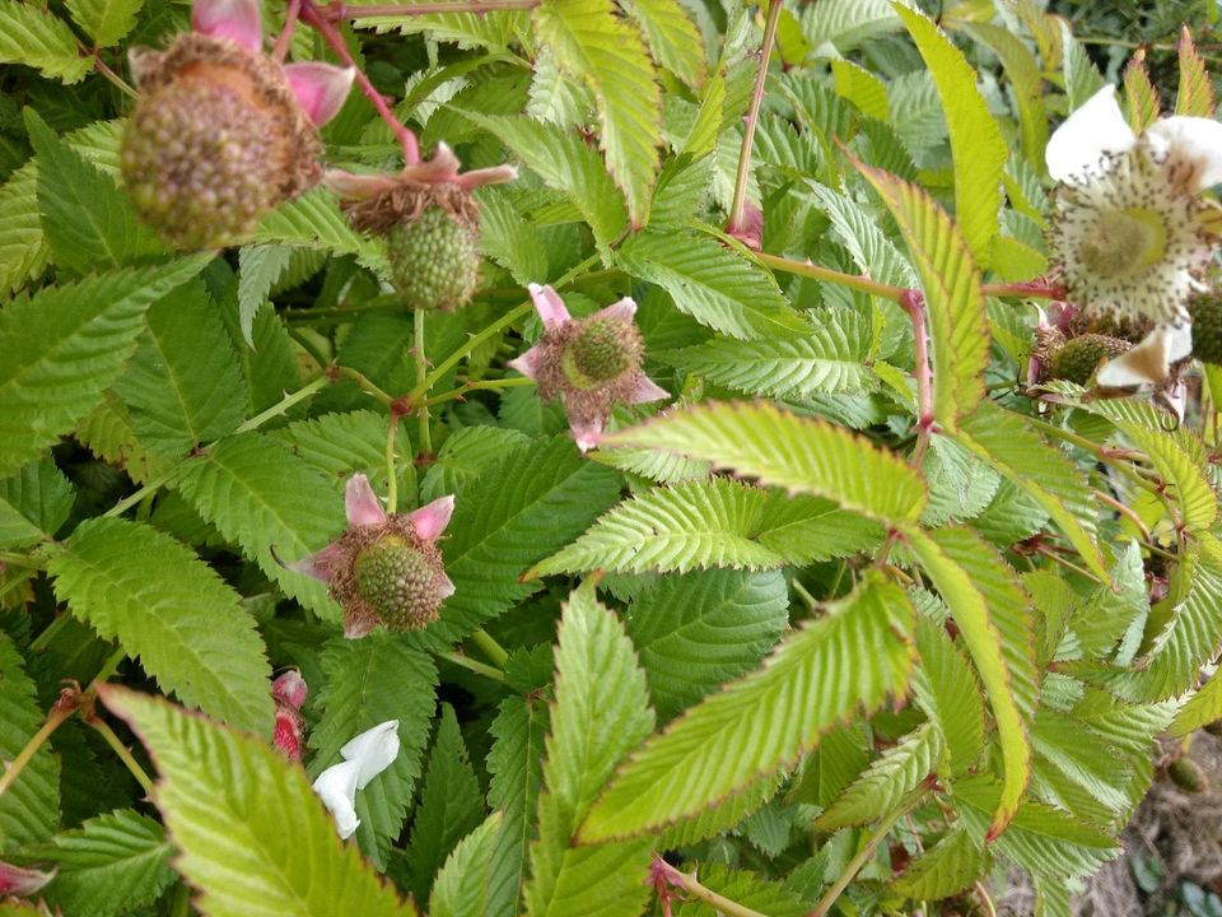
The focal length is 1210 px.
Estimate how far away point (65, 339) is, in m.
0.156
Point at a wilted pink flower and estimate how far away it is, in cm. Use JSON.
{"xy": [424, 226], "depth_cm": 15.4}
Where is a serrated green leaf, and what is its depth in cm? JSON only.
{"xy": [765, 716], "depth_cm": 14.9}
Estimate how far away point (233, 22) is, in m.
0.137
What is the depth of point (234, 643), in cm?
16.6
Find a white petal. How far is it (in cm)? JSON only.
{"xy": [1088, 136], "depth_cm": 16.4}
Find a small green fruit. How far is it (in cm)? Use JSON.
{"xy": [434, 259], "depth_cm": 15.3}
